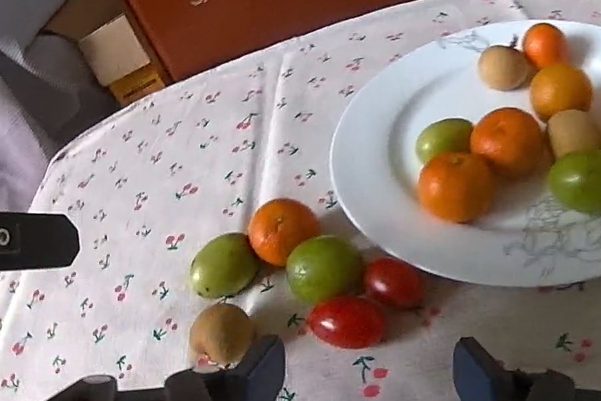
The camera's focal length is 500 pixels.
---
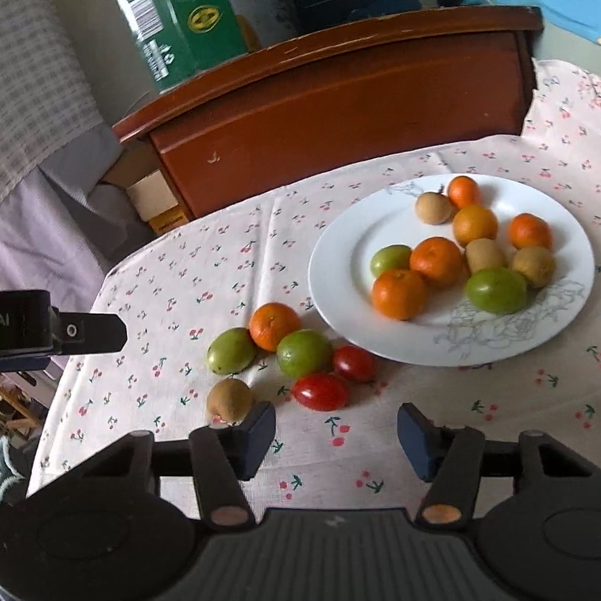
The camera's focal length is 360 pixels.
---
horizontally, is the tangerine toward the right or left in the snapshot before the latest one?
right

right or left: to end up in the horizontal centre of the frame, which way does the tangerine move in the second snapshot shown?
left

